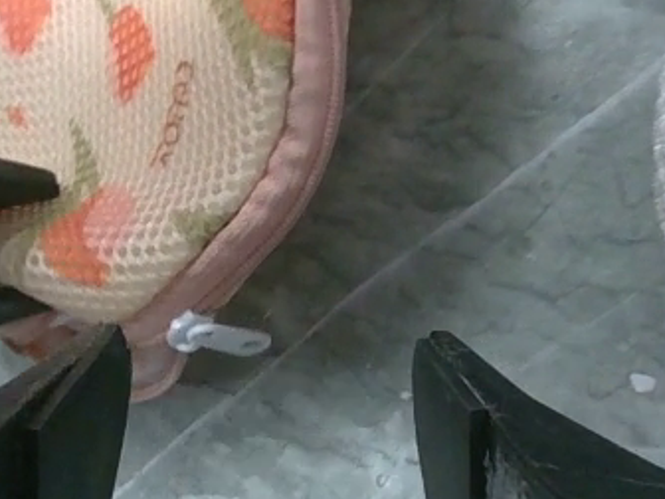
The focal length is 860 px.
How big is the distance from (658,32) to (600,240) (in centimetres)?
4.4

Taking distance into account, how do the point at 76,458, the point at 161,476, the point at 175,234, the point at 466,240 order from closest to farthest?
1. the point at 76,458
2. the point at 175,234
3. the point at 466,240
4. the point at 161,476

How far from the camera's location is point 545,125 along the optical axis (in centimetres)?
18.1

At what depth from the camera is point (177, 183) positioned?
16.4cm

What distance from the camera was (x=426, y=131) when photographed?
19.4 centimetres

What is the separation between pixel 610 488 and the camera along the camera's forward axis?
0.078 metres

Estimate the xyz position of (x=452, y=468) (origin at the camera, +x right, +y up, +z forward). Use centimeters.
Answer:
(1.5, -2.8, 11.3)

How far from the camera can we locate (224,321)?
21.0 centimetres

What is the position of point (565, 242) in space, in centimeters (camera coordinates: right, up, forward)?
(4.6, 0.1, 17.4)

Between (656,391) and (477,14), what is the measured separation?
0.090 meters

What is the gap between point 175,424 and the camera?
21.1 centimetres

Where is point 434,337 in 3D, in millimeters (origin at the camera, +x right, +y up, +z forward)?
(16, -14, 138)

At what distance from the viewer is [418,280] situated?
188 millimetres

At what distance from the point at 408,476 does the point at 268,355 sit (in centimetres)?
4.4

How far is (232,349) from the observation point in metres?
0.180

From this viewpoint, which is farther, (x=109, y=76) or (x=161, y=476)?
(x=161, y=476)

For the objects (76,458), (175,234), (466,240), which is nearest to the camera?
(76,458)

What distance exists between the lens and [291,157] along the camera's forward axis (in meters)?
0.155

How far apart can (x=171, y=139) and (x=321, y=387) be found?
0.066 m

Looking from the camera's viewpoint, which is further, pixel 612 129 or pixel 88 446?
pixel 612 129

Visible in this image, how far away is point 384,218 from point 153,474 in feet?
0.280

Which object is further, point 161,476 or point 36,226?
point 161,476

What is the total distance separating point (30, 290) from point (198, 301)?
0.125ft
